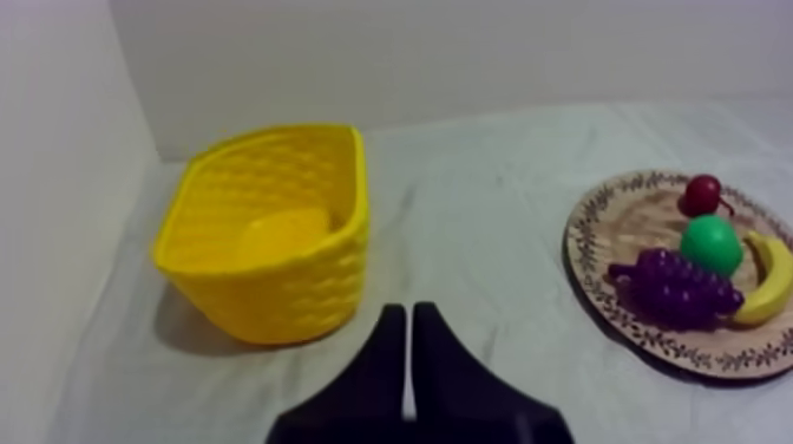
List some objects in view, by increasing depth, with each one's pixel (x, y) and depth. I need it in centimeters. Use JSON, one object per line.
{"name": "yellow banana", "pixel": [771, 296], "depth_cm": 32.9}
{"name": "purple grape bunch", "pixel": [668, 287], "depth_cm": 35.3}
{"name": "green ball", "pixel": [710, 242], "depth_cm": 37.3}
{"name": "red cherry", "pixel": [701, 197], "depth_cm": 46.2}
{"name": "round patterned plate", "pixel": [627, 214], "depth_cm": 49.7}
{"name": "yellow basket", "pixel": [266, 233], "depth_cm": 53.5}

